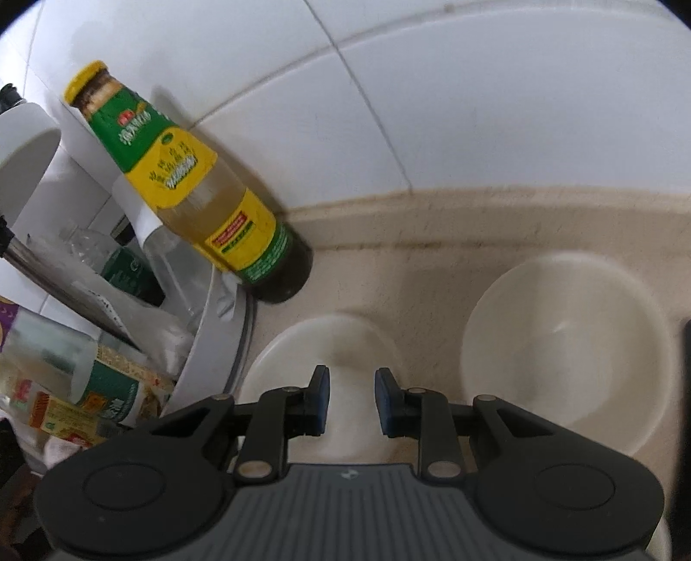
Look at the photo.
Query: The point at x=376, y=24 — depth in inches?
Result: 4.9 inches
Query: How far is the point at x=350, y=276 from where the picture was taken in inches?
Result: 11.0 inches
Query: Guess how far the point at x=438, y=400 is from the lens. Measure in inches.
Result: 3.5 inches
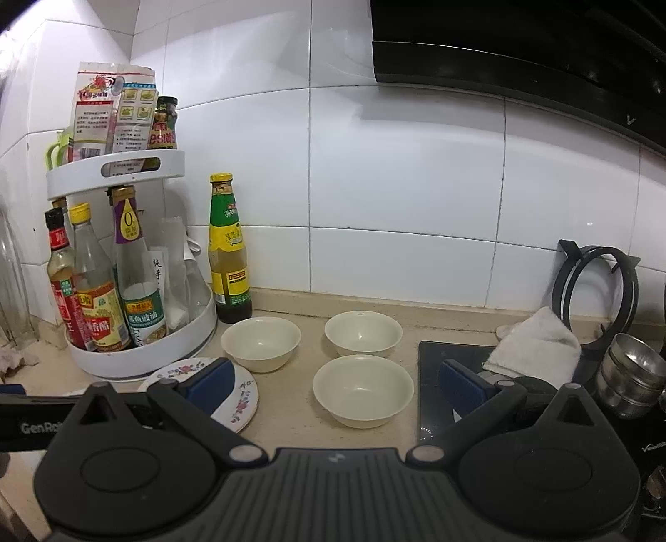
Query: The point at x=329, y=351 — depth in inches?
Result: 18.9 inches
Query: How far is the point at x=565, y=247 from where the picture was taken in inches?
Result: 17.0 inches
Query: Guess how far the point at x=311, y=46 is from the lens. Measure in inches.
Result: 16.2 inches
